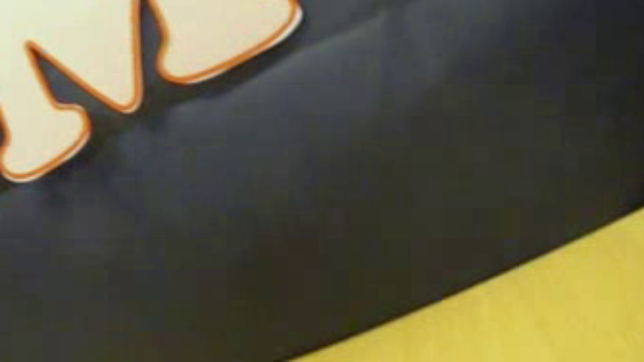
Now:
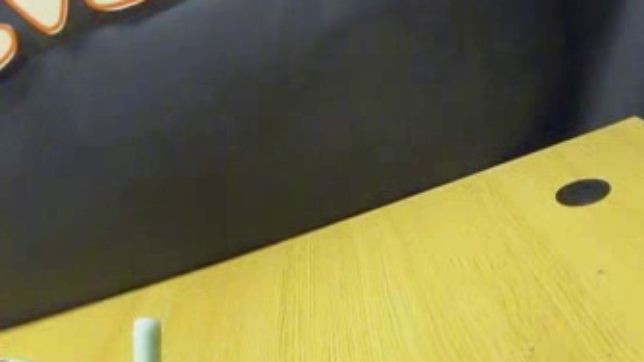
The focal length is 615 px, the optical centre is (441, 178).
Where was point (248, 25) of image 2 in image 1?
[345, 87]
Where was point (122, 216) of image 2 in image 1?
[226, 299]
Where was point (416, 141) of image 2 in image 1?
[539, 196]
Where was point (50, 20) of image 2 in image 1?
[125, 97]
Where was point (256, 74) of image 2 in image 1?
[360, 138]
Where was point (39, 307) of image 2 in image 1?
out of view
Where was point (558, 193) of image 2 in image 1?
out of view
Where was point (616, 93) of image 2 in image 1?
out of view
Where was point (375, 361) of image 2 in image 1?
out of view
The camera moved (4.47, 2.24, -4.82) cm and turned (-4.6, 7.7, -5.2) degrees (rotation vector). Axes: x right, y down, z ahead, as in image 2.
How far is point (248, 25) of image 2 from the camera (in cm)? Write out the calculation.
Same point in image 1: (345, 87)
Lens distortion: too large to triangulate
Depth ≈ 60.9 cm
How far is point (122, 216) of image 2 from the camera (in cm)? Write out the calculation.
Same point in image 1: (226, 299)
Lens distortion: too large to triangulate
Depth ≈ 63.6 cm
